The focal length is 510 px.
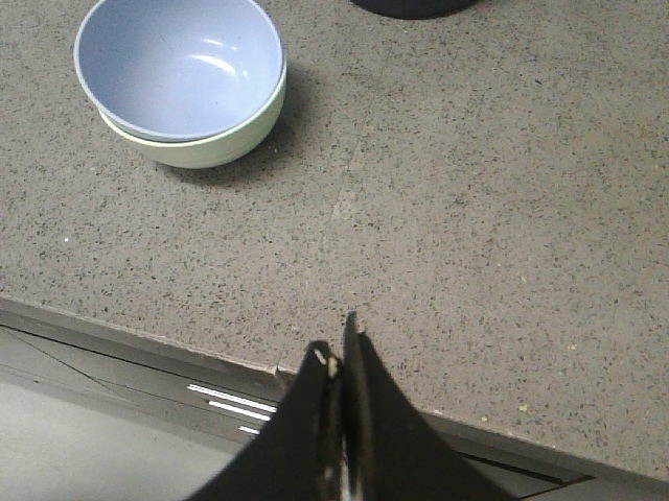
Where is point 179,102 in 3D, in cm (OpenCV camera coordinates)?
(-11.5, -9.9, 37.3)

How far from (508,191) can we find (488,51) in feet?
0.45

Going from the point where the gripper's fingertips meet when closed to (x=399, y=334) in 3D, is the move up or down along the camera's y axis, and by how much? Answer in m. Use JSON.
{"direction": "down", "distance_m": 0.025}

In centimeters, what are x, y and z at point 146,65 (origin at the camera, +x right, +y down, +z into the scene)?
(-13.6, -12.4, 36.7)

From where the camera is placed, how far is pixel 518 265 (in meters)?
0.32

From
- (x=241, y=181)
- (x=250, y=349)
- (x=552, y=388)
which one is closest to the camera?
(x=552, y=388)

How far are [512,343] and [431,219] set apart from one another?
95 millimetres

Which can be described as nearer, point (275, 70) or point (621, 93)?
point (275, 70)

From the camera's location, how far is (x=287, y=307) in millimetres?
318

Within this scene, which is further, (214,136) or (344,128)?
(344,128)

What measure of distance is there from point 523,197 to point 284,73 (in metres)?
0.18

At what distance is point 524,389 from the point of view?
0.28m

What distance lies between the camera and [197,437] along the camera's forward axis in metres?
1.06

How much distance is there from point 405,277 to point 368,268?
2.4cm

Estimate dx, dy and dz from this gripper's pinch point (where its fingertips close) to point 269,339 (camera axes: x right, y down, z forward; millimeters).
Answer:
(-42, 29, 191)

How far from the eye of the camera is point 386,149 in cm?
37.4

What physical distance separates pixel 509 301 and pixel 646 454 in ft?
0.33

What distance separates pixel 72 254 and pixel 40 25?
0.27 meters

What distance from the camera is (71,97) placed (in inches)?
16.87

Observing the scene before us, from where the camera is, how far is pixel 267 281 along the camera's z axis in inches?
12.91

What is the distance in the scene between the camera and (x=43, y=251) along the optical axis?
353mm

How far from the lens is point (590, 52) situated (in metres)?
0.41

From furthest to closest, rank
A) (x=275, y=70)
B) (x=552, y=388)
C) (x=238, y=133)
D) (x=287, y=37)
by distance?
(x=287, y=37) → (x=275, y=70) → (x=238, y=133) → (x=552, y=388)

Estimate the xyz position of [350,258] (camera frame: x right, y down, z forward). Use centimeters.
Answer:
(0.8, 1.2, 33.2)

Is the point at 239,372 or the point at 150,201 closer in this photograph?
the point at 239,372

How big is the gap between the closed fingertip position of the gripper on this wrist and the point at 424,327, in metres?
0.19

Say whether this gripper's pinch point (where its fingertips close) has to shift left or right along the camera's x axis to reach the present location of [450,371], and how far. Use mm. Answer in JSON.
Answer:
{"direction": "right", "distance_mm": 62}
